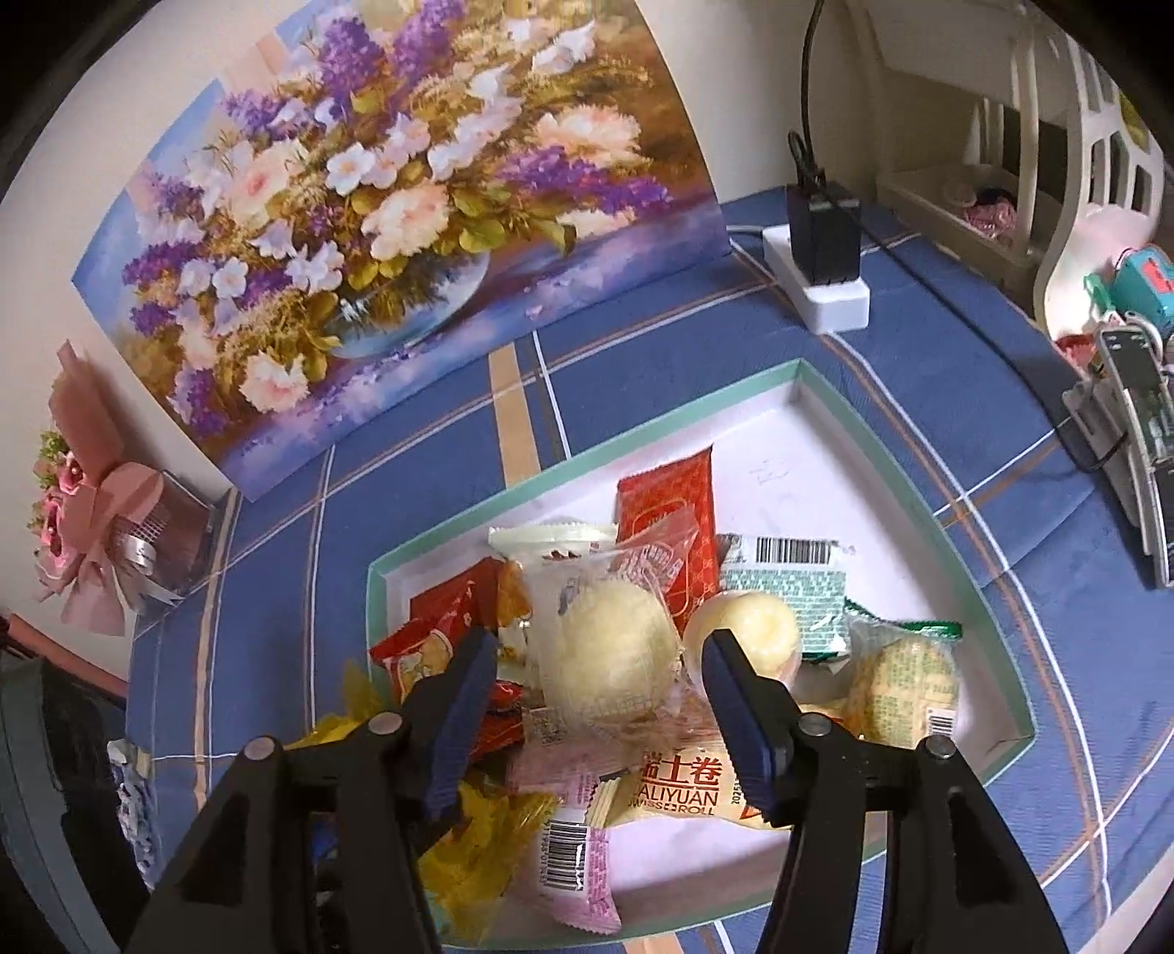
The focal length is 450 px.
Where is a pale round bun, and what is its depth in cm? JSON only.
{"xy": [617, 654], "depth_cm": 14.4}
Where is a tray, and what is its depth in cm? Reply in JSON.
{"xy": [800, 465], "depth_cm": 22.5}
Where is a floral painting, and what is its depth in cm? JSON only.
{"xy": [401, 187], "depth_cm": 25.6}
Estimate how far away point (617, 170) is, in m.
0.278
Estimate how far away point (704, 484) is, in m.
0.210
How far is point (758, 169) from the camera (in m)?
0.364
